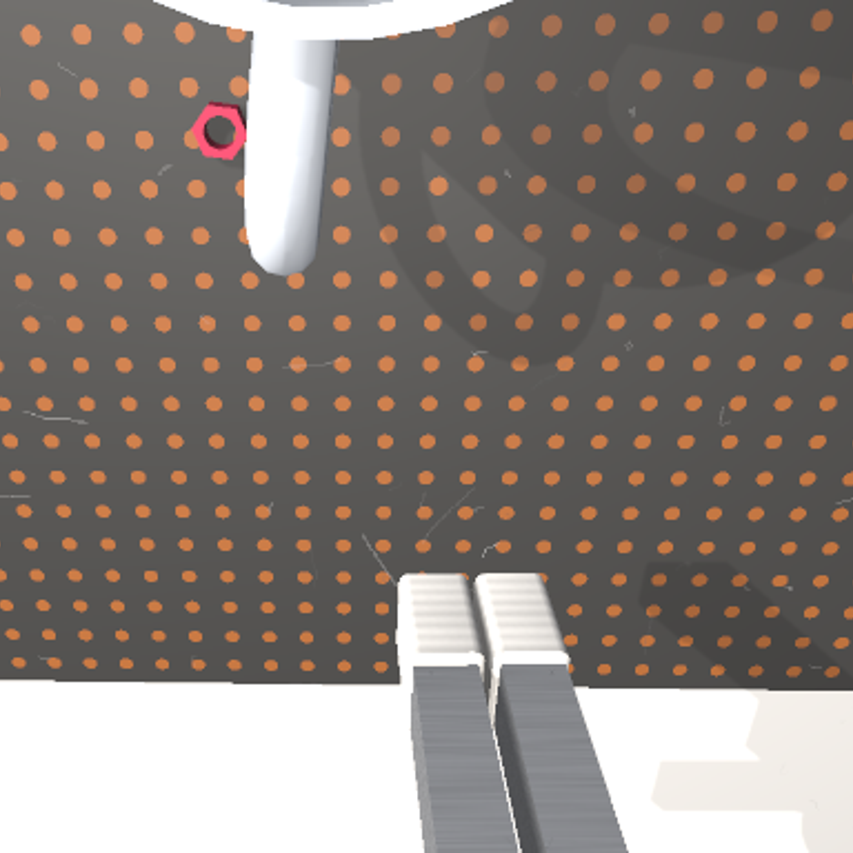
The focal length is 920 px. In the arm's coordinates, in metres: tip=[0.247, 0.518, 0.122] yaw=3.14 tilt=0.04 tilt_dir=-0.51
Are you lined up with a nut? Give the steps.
Nut: pixel (205, 136)
Where the gripper would land: (425, 357)
Gap right in the picture ~ -0.045 m
Gap up in the picture ~ 0.049 m
Picture right, in the arm's axes = (cos(yaw), sin(yaw)) = (cos(3.14), sin(3.14)) = (-1.000, 0.002)
Picture up, in the arm's axes = (-sin(yaw), cos(yaw)) = (-0.002, -1.000)
Move = gap right * picture right + gap up * picture up = -0.045 * (-1.000, 0.002) + 0.049 * (-0.002, -1.000) = (0.045, -0.049) m
New position = tip + move = (0.247, 0.518) + (0.045, -0.049) = (0.292, 0.469) m
Distance to move = sqrt(0.045**2 + (-0.049)**2) = 0.067 m
Lined up (within 0.02 m)? 0.067 >= 0.02, so no
